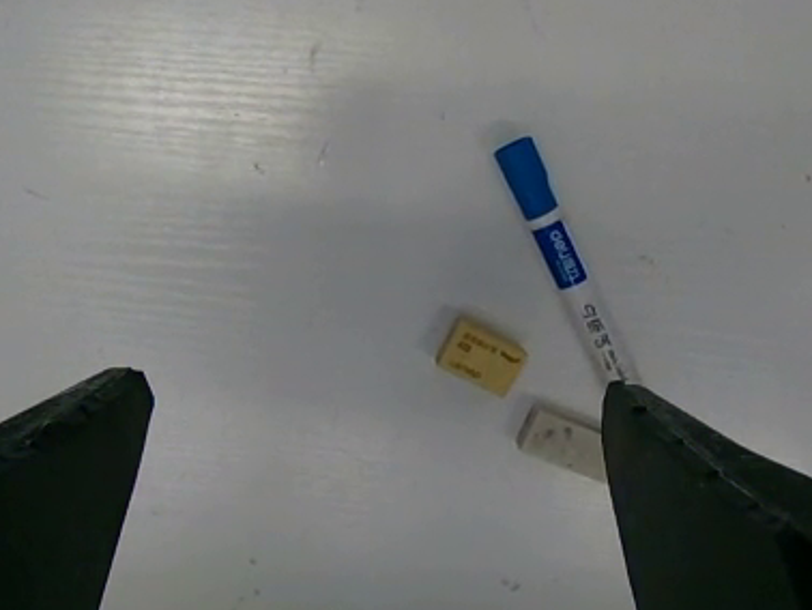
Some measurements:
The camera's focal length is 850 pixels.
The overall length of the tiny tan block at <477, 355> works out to 1.3 inches.
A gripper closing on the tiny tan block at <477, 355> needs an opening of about 0.8 inches.
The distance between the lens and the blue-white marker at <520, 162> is 13.3 inches.
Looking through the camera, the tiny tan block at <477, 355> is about 13.9 inches away.
